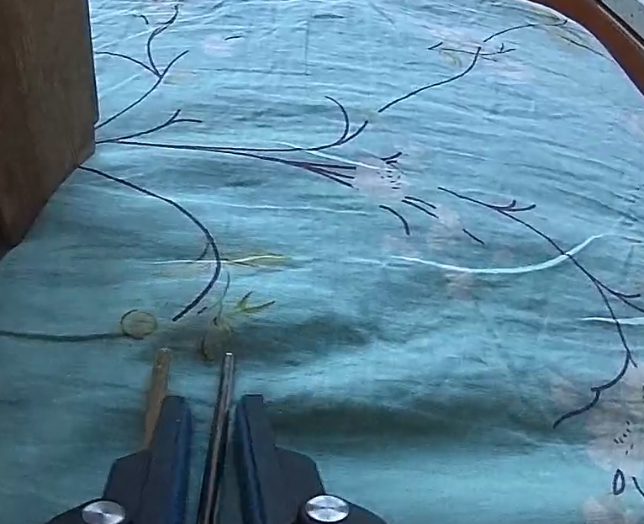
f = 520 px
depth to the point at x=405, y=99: 23.8 centimeters.
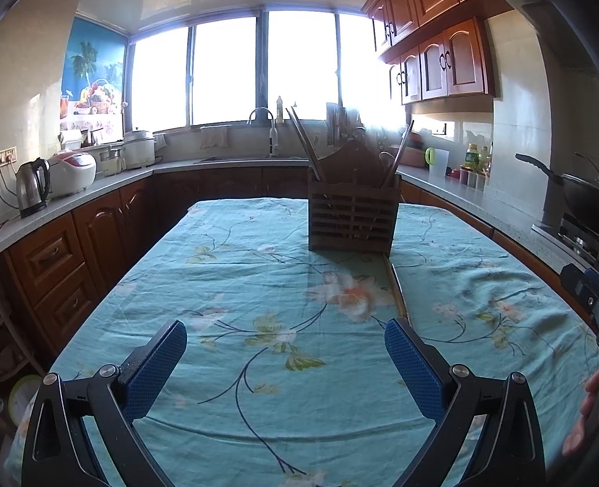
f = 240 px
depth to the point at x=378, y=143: 163.7 centimeters.
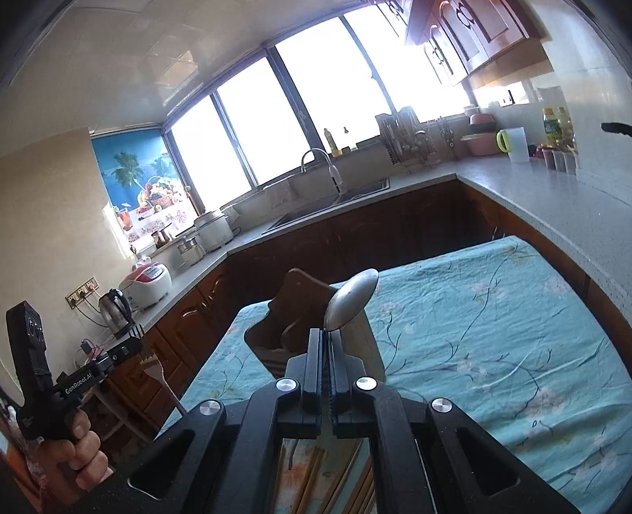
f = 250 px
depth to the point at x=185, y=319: 111.9 centimeters.
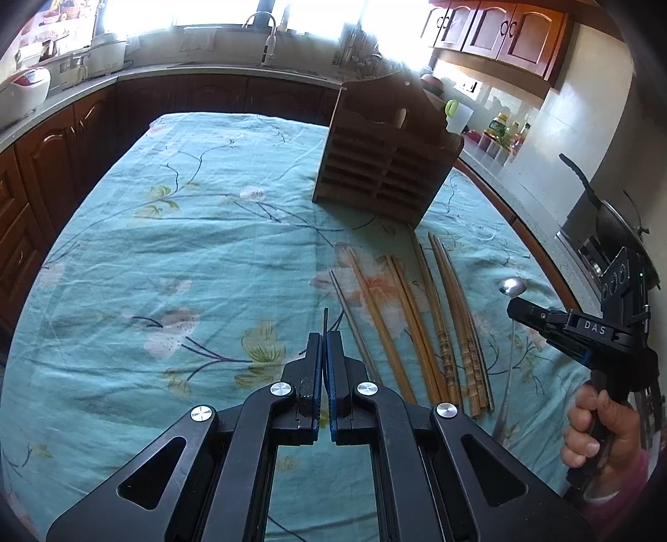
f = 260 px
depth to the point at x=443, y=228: 34.8 centimeters.
